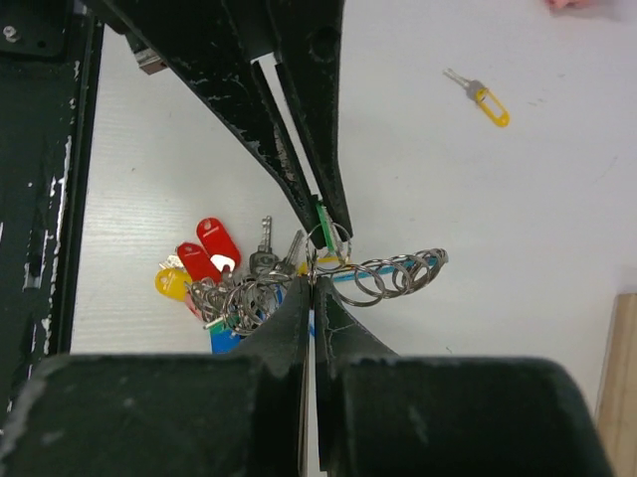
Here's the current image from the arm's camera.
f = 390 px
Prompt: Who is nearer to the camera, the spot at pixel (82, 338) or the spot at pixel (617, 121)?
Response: the spot at pixel (82, 338)

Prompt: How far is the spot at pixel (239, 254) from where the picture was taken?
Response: 31.2 centimetres

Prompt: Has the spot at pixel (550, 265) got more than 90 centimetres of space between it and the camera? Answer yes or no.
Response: no

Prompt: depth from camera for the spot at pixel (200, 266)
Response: 29.7 centimetres

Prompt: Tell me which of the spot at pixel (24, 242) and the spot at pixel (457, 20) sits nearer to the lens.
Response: the spot at pixel (24, 242)

